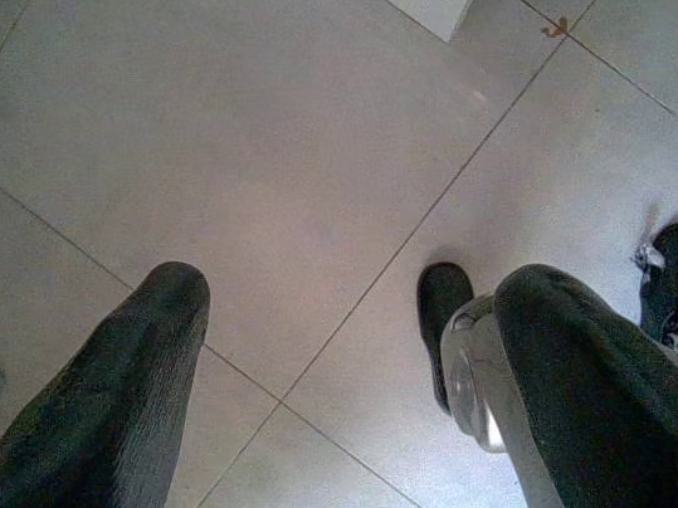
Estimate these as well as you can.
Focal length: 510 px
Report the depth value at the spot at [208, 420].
66.5 centimetres.
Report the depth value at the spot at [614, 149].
59.5 centimetres.
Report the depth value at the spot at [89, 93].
63.6 centimetres.
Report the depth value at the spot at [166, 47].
62.0 centimetres.
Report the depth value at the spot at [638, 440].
6.4 centimetres.
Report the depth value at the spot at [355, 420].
64.9 centimetres.
